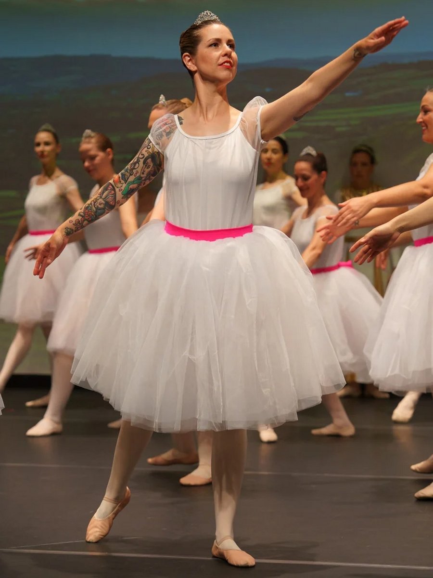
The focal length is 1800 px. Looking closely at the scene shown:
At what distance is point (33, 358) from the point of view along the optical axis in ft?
41.6

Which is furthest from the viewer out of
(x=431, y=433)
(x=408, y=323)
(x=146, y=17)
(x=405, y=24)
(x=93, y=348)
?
(x=146, y=17)

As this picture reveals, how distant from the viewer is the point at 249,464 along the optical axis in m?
7.80

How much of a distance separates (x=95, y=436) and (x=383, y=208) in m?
2.78

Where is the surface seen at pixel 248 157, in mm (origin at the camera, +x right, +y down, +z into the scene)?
(92, -376, 5168)

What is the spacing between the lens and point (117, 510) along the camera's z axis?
5.58 metres

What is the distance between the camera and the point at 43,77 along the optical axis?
41.4 ft

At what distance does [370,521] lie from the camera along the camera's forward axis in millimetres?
5945

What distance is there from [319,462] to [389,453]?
1.40ft

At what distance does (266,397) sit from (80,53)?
318 inches

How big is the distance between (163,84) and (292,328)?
7570 mm

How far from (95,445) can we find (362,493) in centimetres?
223

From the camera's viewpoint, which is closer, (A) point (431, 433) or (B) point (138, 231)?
(B) point (138, 231)

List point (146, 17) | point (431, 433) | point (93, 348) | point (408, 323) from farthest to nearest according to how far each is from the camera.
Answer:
point (146, 17)
point (431, 433)
point (408, 323)
point (93, 348)

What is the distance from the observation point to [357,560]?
511 centimetres

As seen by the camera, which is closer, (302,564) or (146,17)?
(302,564)

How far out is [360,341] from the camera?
9320 millimetres

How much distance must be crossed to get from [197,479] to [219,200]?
217 centimetres

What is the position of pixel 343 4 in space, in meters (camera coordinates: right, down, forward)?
(0.85, -1.89, 12.00)

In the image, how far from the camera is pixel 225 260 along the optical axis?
502 centimetres

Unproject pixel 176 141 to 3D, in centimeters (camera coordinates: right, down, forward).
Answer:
(-12, -43, 532)

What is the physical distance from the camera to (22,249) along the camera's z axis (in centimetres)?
1072

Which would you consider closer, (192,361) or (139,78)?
(192,361)
